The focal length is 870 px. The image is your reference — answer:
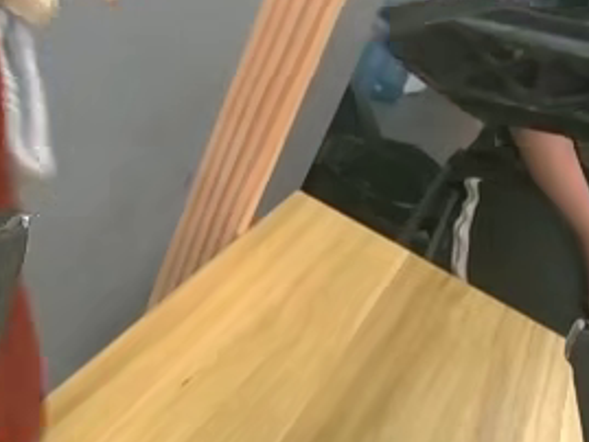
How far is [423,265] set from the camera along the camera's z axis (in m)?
0.574

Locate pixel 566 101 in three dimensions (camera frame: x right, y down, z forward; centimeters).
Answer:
(6.9, -3.0, 22.4)

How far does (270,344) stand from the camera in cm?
48.1

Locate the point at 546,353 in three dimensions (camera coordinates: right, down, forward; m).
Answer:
(0.148, 0.078, 0.515)

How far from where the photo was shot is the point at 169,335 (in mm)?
472

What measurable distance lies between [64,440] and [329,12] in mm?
284

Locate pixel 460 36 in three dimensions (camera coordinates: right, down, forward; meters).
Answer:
(0.040, -0.044, 0.211)

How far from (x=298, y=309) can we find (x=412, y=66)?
12.22 inches

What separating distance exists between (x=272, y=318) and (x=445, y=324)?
105 mm

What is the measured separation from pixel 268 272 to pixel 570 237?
60.9 centimetres

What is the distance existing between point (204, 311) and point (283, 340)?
0.161 feet

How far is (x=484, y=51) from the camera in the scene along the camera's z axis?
21.4 cm

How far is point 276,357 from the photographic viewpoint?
470 mm

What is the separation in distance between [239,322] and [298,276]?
6.6 centimetres

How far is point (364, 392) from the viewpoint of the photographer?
1.508ft

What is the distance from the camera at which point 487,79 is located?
0.219 metres

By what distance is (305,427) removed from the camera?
42.8 centimetres

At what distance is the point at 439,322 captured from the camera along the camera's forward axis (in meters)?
0.523
